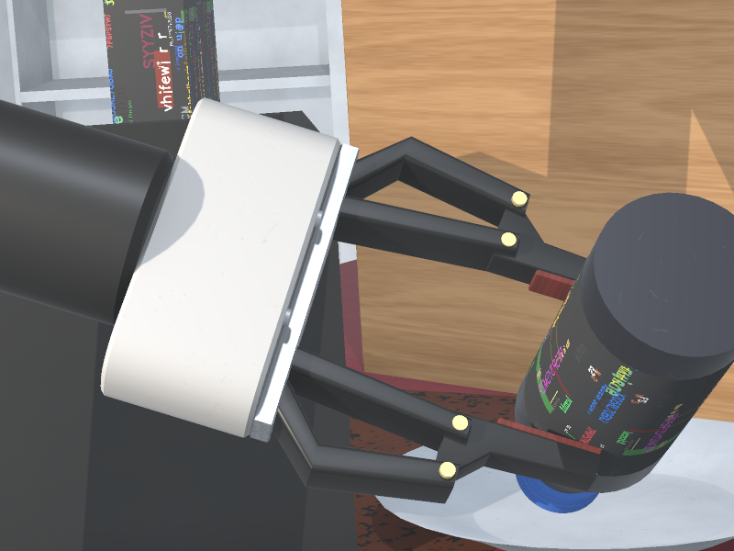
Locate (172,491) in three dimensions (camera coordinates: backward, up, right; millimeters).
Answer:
(-982, -108, -97)

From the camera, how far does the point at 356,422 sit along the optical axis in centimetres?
130.6

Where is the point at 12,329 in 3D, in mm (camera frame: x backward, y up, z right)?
(-959, -26, -174)

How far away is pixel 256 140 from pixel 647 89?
2.290 feet

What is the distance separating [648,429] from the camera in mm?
553

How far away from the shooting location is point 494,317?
53.61 inches

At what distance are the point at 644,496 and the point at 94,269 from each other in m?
0.594

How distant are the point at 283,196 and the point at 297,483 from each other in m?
0.430

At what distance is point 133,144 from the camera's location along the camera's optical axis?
22.64 inches

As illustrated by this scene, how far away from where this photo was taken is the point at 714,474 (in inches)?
43.96

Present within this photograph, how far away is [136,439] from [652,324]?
50.6cm

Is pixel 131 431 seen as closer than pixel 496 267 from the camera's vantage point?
No

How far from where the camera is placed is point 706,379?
20.75 inches

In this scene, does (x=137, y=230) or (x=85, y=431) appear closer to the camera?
(x=137, y=230)

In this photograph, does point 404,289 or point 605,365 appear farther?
point 404,289

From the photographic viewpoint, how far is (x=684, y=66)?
1224 mm

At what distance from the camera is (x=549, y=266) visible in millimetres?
593
